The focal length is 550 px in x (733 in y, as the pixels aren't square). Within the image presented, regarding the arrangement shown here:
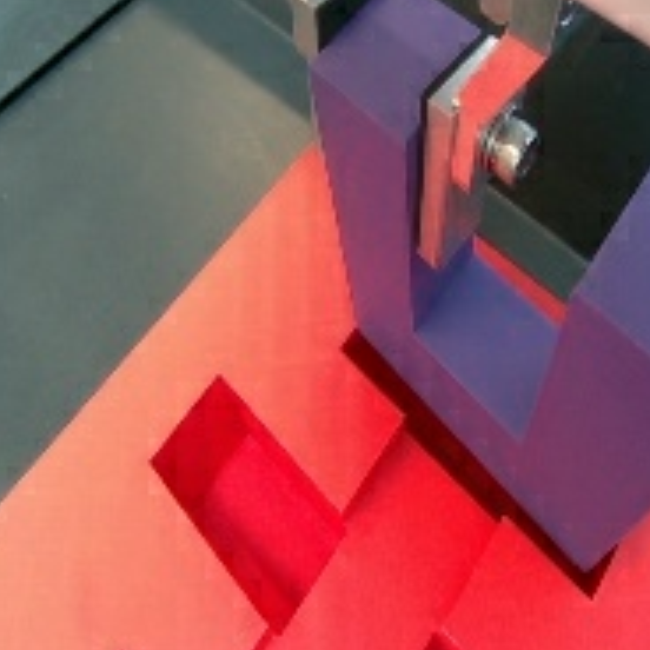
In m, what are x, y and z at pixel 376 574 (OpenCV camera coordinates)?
(0.017, 0.062, 0.184)

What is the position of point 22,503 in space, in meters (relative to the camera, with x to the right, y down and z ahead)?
(-0.104, 0.046, 0.200)

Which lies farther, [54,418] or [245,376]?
[54,418]

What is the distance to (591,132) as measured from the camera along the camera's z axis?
0.788ft

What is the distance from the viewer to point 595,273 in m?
0.100

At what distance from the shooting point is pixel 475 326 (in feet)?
0.577

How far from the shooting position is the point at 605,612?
161 millimetres

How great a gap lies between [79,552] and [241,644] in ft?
0.201

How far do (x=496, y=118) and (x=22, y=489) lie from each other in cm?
18.4

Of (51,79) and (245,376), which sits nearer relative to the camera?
(245,376)

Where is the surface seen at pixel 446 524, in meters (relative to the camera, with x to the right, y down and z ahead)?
(0.041, 0.051, 0.186)

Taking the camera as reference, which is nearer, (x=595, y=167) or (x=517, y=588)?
(x=517, y=588)

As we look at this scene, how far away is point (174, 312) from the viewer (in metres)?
0.222

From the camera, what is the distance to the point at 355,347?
216mm

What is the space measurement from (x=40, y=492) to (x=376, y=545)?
11.8 centimetres

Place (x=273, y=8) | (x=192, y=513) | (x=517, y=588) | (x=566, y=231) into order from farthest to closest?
(x=273, y=8) > (x=566, y=231) > (x=192, y=513) > (x=517, y=588)

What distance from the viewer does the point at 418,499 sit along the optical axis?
0.190 meters

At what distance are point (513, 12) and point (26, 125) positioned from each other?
33.9cm

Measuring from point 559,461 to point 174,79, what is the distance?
29.8 cm

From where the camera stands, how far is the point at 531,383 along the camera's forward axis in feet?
0.534

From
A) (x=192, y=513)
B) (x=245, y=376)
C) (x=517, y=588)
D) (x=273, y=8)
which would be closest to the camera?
(x=517, y=588)

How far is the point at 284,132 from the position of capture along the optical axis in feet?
1.060

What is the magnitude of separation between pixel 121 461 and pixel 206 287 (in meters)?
0.058
